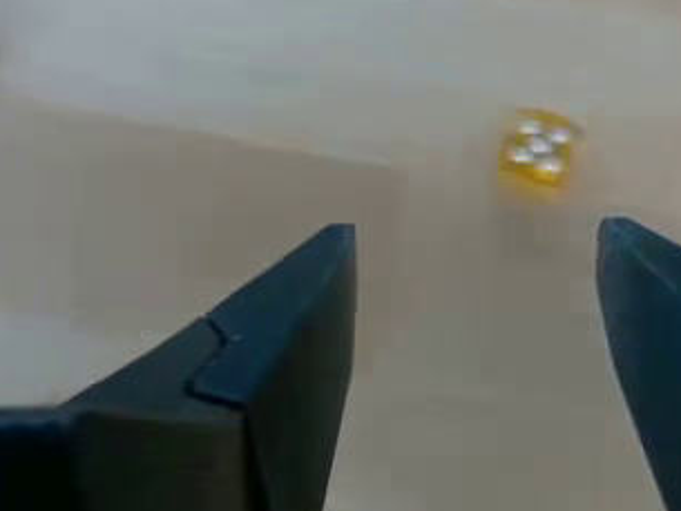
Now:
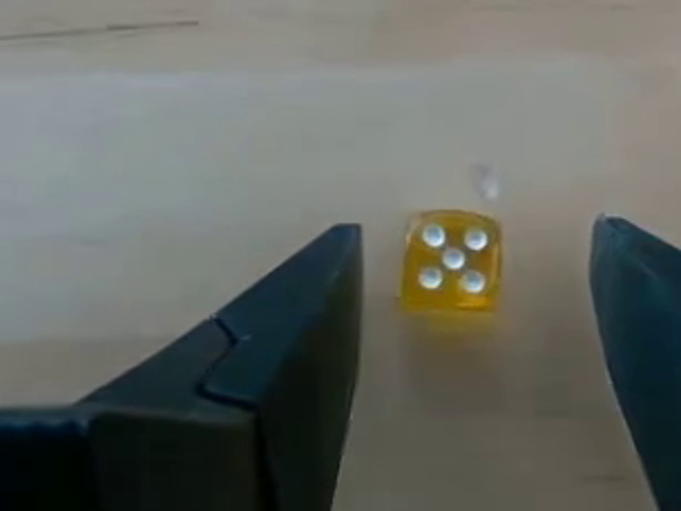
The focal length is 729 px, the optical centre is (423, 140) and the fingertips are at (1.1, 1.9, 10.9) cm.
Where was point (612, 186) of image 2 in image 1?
[657, 130]
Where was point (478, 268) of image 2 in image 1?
[558, 155]
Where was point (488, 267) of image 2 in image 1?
[565, 156]
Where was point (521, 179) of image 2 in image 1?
[597, 103]
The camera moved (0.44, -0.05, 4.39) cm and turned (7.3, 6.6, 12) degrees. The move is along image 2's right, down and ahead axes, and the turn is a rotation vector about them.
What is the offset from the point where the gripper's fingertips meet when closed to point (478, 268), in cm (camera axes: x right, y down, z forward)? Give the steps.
Match in image 1: (558, 155)
Lens distortion: small
Corrected for the turn = (558, 155) rotated by (-7.3, -6.6, -12) degrees = (484, 228)
Disparity in y = 228 - 268 = -40 px
Pixels from centre = 228 - 140 = 88 px
Depth = (focal length × move down - pixels from centre × move ahead) / disparity = (729 × (-0.05) - 88 × 4.39) / (-40) = (-36.45 - 386.32) / (-40) = -422.77 / (-40) = 10.6 cm
Right of the camera = (x - centre x) × depth / focal length = (478 - 423) × 10.6 / 729 = 0.8 cm
Down from the camera = (y - centre y) × depth / focal length = (268 - 140) × 10.6 / 729 = 1.9 cm
From the fingertips = (right, down, depth) - fingertips = (0.8, 1.9, 10.6) - (1.1, 1.9, 10.9) = (-0.3, 0.0, -0.3) cm
Between the fingers? yes
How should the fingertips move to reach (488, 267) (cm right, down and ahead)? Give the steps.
Match in image 1: (565, 156)
Lens distortion: small
Corrected for the turn = (565, 156) rotated by (-7.3, -6.6, -12) degrees = (491, 227)
Disparity in y = 227 - 267 = -40 px
Pixels from centre = 227 - 140 = 87 px
Depth = (focal length × move down - pixels from centre × move ahead) / disparity = (729 × (-0.05) - 87 × 4.39) / (-40) = (-36.45 - 381.93) / (-40) = -418.38 / (-40) = 10.5 cm
Right of the camera = (x - centre x) × depth / focal length = (488 - 423) × 10.5 / 729 = 0.9 cm
Down from the camera = (y - centre y) × depth / focal length = (267 - 140) × 10.5 / 729 = 1.8 cm
From the fingertips = (right, down, depth) - fingertips = (0.9, 1.8, 10.5) - (1.1, 1.9, 10.9) = (-0.2, -0.1, -0.4) cm
Between the fingers? yes
